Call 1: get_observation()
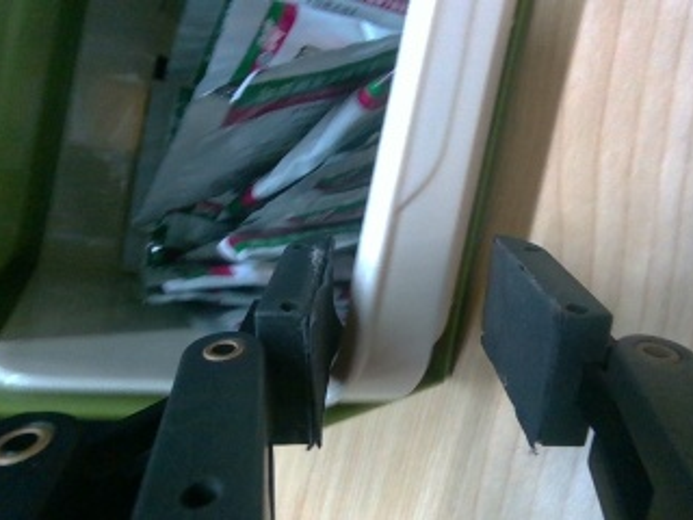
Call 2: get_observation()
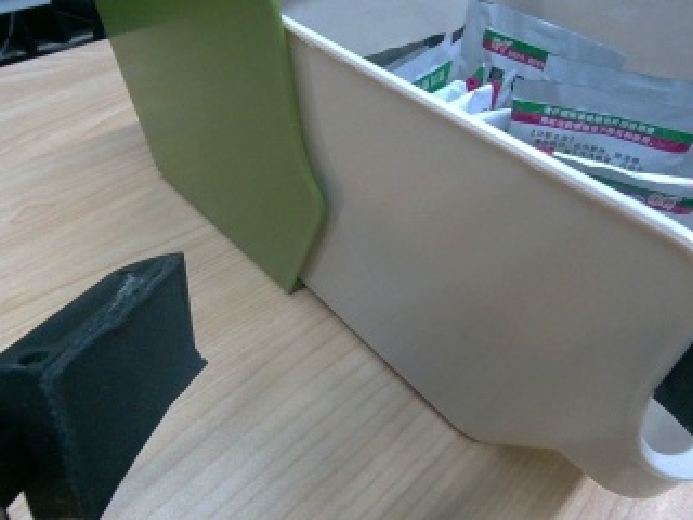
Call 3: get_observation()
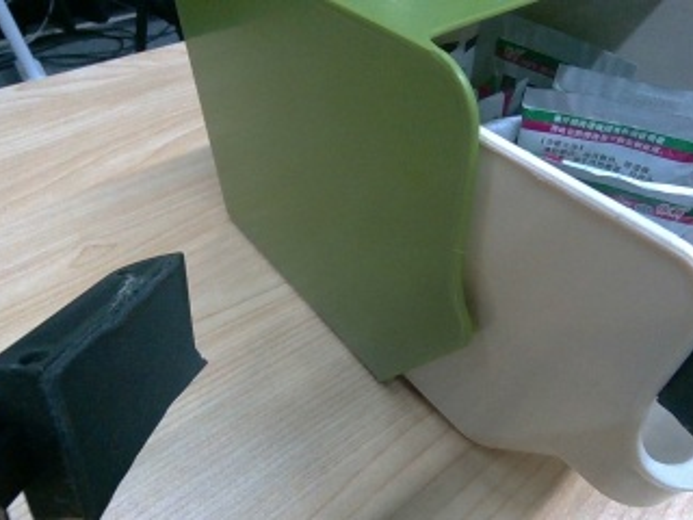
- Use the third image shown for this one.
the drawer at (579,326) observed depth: 82 mm.
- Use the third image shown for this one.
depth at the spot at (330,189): 139 mm.
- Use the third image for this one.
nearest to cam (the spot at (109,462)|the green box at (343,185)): The spot at (109,462).
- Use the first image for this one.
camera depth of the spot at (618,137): 113 mm.
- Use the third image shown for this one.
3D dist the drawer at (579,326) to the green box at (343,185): 72 mm.
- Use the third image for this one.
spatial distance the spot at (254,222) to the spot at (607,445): 160 mm.
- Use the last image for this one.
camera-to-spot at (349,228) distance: 139 mm.
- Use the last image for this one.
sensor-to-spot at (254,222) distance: 210 mm.
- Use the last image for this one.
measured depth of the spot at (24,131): 294 mm.
